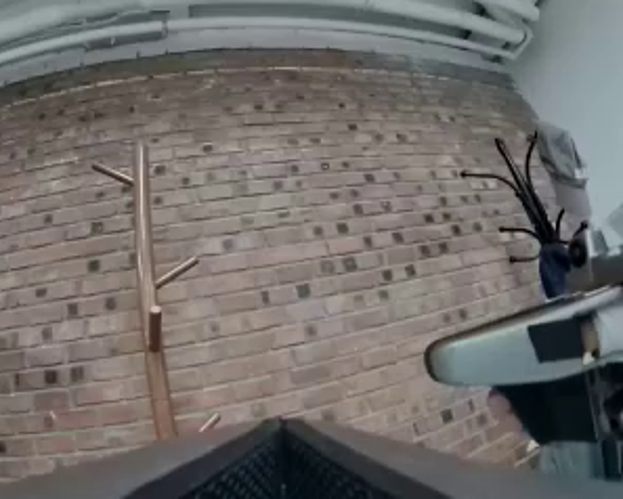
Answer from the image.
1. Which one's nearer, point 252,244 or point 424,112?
point 252,244
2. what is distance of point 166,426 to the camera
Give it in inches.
16 inches
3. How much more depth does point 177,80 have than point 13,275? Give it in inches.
16 inches
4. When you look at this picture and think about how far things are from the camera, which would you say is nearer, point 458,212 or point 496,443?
point 496,443
